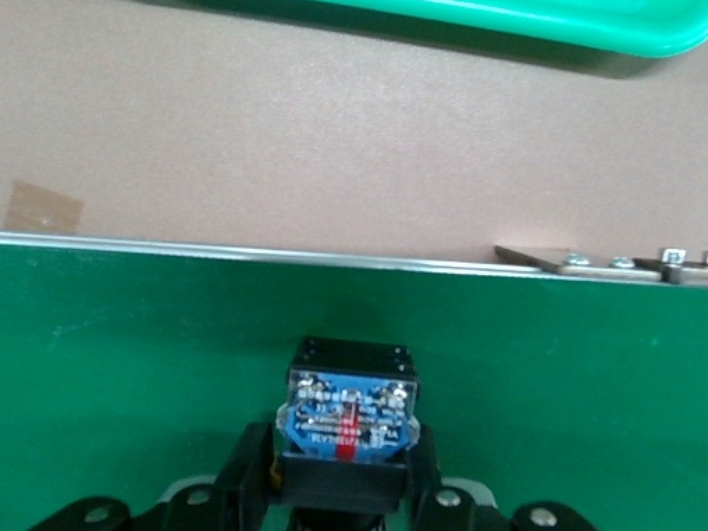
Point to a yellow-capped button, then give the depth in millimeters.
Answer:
[347, 444], 139 millimeters

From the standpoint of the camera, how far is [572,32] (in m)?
0.191

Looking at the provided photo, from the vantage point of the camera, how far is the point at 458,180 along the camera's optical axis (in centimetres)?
22.4

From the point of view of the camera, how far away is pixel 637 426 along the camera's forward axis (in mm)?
164

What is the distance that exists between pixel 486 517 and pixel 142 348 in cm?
10.7

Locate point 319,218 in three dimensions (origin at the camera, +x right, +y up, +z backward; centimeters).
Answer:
(-1.4, 2.0, -22.7)

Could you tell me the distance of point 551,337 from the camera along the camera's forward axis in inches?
6.32

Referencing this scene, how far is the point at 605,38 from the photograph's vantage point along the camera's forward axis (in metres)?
0.191

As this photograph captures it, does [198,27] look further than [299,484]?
Yes

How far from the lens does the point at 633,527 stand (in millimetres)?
169

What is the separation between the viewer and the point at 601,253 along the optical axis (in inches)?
8.95

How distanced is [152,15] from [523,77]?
152 mm

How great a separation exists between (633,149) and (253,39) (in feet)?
0.538

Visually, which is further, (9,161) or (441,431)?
(9,161)

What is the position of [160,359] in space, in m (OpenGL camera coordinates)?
(-0.057, -0.028, -0.163)

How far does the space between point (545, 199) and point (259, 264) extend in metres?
0.130

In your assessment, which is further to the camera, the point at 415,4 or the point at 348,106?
the point at 348,106

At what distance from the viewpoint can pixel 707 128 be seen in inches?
8.64
